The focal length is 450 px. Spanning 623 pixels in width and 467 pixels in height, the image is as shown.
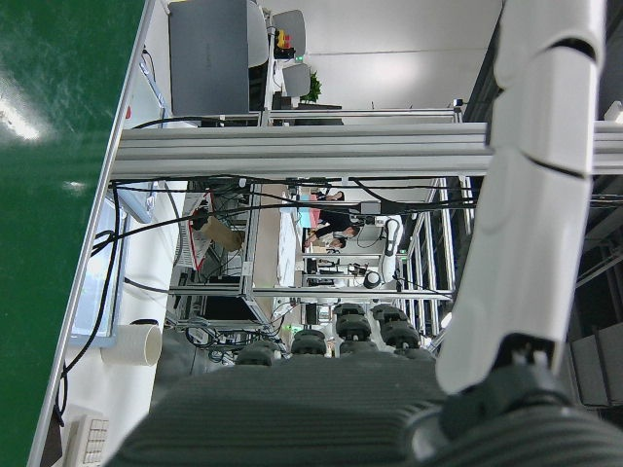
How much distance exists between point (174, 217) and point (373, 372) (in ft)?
3.99

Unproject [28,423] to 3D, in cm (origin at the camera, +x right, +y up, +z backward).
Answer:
(-19.1, -12.6, -30.2)

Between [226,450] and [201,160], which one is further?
[201,160]

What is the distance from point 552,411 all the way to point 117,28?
1.559 feet

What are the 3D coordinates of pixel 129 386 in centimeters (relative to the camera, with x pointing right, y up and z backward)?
(-41.5, -34.1, -102.3)

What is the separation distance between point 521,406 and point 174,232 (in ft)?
4.21

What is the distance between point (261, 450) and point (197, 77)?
1294mm

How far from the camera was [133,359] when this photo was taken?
0.90 meters

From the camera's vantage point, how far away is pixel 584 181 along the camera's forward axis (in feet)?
0.25

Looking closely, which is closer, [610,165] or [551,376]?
[551,376]

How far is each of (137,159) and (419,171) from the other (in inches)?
13.76

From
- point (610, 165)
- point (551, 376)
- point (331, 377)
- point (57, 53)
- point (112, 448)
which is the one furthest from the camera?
point (112, 448)

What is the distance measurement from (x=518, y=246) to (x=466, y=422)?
31mm

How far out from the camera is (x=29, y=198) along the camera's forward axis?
0.30 m

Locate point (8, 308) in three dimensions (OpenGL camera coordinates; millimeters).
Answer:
(-192, -46, -283)

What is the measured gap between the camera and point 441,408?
0.08 metres

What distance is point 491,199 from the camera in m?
0.08

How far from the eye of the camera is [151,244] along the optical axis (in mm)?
1125

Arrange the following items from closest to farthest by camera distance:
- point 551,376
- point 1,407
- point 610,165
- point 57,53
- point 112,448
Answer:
point 551,376 < point 1,407 < point 57,53 < point 610,165 < point 112,448

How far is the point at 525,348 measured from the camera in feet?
0.24

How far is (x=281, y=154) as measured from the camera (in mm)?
555

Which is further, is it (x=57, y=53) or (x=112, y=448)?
(x=112, y=448)

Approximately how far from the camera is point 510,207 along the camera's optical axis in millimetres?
79
